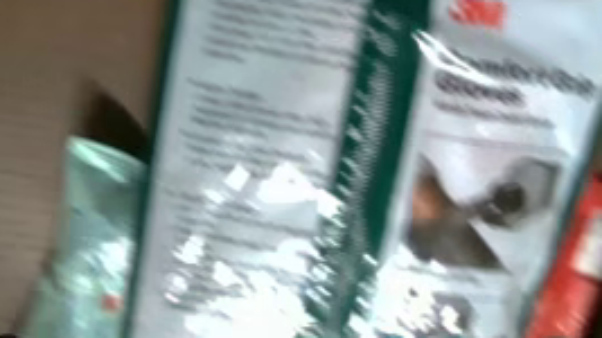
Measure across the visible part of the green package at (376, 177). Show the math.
Actual size ≈ 12.8 cm
Edge pixels: (154, 142), (566, 208)
Size in pixels = √((566 − 154)² + (208 − 142)²) = 417 px
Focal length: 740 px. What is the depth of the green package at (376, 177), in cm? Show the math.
Depth = focal length × actual size / size in pixels = 740 × 12.8 / 417 = 22.7 cm
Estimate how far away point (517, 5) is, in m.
0.210
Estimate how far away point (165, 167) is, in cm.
21.8
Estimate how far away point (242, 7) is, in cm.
20.8
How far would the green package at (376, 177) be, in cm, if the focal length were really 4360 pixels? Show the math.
Depth = focal length × actual size / size in pixels = 4360 × 12.8 / 417 = 133.8 cm
